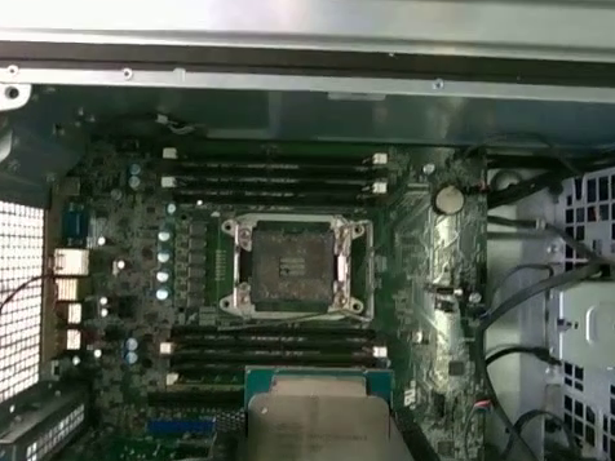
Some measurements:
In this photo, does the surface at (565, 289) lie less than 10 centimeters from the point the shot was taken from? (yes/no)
No.

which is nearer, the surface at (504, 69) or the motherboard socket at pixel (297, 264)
The surface at (504, 69).

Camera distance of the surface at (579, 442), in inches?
14.4 inches.

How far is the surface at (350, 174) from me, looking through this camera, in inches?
14.7 inches.

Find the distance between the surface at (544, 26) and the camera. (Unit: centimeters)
40.9 centimeters.

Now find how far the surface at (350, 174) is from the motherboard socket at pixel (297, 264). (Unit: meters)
0.075 meters.

